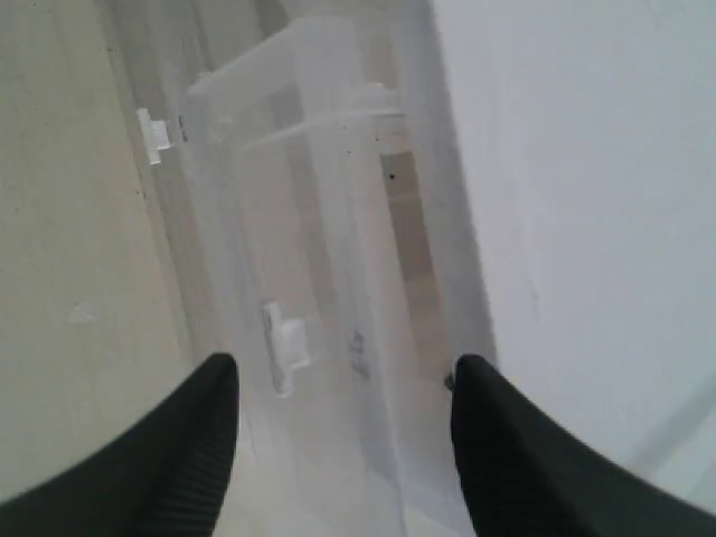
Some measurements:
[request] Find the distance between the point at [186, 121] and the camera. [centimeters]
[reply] Around 32.8 centimeters.
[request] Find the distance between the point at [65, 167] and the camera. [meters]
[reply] Close to 0.291 meters.
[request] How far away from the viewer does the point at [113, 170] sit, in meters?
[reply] It's about 0.305 meters away.
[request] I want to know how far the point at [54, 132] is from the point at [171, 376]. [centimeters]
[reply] I'd say 14.7 centimeters.
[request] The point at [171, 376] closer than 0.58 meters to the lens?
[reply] Yes
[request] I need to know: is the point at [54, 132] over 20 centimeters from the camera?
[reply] Yes
